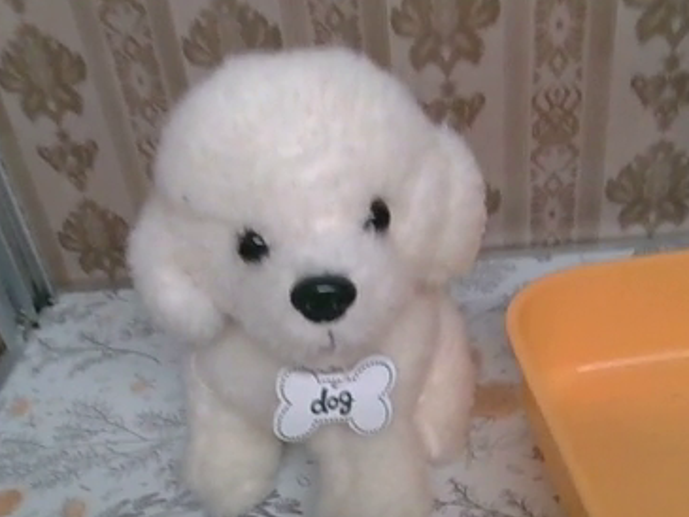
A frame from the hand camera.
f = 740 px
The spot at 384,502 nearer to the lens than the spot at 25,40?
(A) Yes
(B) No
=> A
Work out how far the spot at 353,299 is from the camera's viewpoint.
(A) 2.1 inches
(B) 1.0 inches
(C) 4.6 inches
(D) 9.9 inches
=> D
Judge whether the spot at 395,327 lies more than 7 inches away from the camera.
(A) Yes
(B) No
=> A
